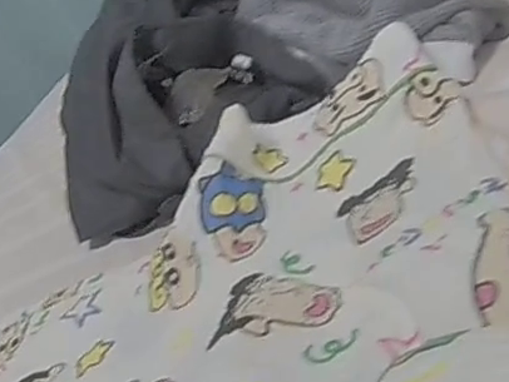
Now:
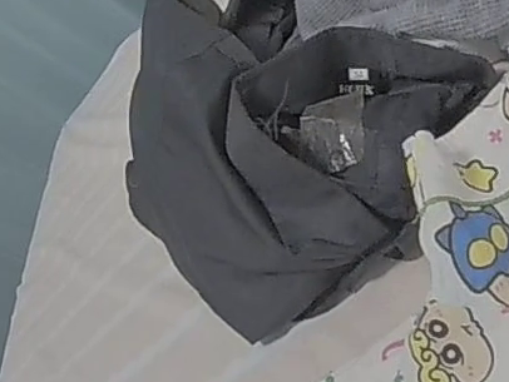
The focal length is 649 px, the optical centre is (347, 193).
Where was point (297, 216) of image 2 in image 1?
[139, 147]
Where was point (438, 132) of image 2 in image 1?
[261, 119]
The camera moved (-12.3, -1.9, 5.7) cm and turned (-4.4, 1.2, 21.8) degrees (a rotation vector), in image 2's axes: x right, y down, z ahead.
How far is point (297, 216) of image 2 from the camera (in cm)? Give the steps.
Match in image 1: (139, 147)
Lens distortion: too large to triangulate
Estimated depth ≈ 33.9 cm
